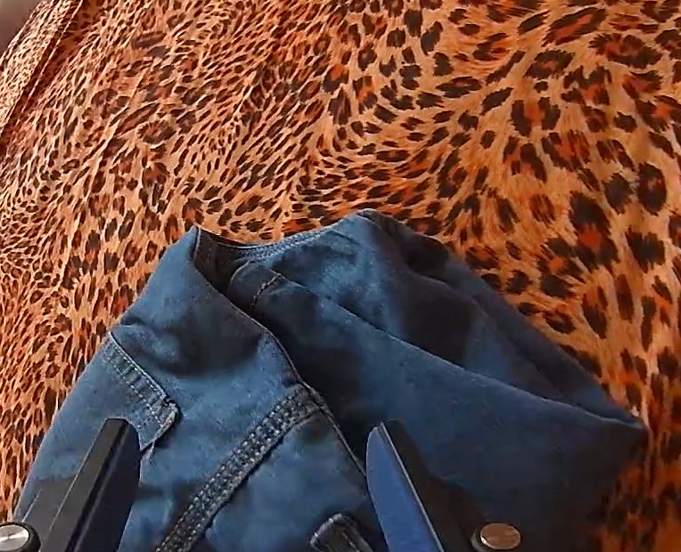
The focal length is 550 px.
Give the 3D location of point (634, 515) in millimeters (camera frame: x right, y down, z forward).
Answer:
(96, 73, 143)

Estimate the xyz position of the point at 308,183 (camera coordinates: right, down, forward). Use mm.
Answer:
(-14, -44, 256)

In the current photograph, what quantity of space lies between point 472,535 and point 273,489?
0.292 feet

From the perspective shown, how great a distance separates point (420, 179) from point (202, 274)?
9.9 centimetres

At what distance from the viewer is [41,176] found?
14.94 inches

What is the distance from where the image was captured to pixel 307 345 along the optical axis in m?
0.195

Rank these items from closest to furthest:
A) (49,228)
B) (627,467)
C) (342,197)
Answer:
(627,467), (342,197), (49,228)

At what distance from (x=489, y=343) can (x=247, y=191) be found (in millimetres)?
150

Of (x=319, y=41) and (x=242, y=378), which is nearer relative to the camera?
(x=242, y=378)

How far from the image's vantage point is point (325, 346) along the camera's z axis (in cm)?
19.3

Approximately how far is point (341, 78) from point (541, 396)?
18.6 cm

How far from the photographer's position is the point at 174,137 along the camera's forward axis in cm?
32.0

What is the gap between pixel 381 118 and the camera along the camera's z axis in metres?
0.248

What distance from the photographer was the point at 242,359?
191mm

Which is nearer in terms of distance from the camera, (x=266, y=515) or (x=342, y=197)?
(x=266, y=515)

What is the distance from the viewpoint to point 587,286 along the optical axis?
0.180m

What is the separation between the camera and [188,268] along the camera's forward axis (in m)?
0.213

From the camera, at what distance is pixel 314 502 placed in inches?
5.94

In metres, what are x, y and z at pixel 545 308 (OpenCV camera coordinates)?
(0.073, 0.011, 0.186)

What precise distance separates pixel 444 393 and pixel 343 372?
36 millimetres

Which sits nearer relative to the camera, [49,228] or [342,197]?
[342,197]

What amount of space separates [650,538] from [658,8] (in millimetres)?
209

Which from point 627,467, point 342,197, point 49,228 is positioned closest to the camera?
point 627,467
